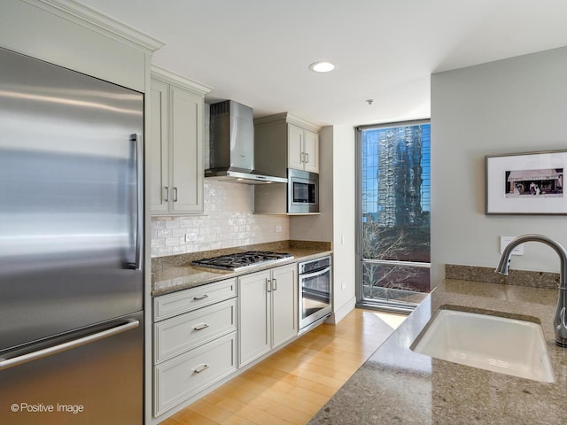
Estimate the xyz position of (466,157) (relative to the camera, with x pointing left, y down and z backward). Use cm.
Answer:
(-127, -38, -232)

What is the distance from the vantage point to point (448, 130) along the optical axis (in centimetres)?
238

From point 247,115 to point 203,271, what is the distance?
159cm

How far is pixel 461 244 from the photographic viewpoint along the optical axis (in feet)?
7.65

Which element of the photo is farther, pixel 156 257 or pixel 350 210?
pixel 350 210

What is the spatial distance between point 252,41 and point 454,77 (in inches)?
57.0

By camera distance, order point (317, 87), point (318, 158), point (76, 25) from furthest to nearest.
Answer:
point (318, 158) > point (317, 87) > point (76, 25)

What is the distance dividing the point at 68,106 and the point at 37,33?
1.07 ft

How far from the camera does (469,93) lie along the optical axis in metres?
2.32

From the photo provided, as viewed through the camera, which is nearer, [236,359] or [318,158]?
[236,359]

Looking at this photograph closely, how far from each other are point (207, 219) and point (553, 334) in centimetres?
270

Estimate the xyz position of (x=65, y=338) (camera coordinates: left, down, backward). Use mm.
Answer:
(1028, 594, -1581)

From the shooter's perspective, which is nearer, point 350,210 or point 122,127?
point 122,127

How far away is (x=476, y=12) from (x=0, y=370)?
275 cm

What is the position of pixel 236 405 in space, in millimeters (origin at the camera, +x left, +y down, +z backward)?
(342, 1396, -2424)

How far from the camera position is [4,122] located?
140 cm

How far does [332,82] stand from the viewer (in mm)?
2723

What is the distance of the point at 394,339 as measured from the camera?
119 centimetres

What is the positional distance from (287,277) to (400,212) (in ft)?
6.55

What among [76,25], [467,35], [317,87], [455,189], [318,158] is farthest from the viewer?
[318,158]

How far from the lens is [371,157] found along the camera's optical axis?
4668mm

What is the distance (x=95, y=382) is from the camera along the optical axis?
1714 mm

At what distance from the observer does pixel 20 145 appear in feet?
4.72
